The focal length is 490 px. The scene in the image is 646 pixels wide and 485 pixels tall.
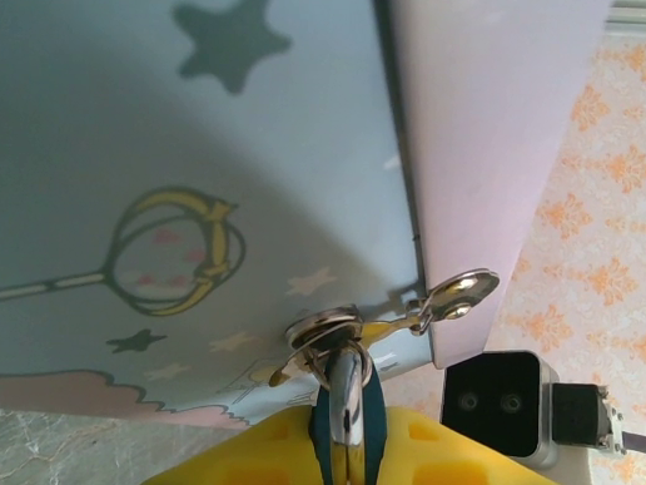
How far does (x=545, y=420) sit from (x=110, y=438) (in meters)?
0.171

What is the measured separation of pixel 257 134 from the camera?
41 millimetres

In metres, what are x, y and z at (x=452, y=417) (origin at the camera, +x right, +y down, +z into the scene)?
(0.053, 0.072, 0.198)

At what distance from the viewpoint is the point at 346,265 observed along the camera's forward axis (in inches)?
2.51

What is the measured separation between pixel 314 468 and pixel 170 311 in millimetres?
30

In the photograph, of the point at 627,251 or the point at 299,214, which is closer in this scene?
the point at 299,214

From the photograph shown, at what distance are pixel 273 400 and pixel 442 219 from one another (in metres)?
0.067

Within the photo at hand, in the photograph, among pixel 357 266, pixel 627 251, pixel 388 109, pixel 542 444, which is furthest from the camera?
pixel 627 251

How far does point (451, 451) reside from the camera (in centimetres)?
7.3

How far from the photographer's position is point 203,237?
5.1 cm

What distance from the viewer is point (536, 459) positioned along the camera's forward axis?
176mm

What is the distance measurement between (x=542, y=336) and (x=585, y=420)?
45.2 cm

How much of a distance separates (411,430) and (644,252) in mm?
620

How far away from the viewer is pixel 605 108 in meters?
0.611

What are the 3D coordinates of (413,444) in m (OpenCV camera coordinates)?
(0.014, 0.032, 0.076)

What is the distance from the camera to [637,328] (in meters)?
0.565

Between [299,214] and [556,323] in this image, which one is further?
[556,323]

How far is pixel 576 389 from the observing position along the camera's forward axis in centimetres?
18.6

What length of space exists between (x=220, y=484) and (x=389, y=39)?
0.198 ft

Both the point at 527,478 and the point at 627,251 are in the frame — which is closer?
the point at 527,478

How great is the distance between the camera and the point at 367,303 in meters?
0.076

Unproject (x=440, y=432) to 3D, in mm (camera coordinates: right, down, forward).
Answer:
(19, 31, 80)

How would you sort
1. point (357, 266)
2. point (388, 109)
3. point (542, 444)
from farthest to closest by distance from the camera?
point (542, 444)
point (357, 266)
point (388, 109)
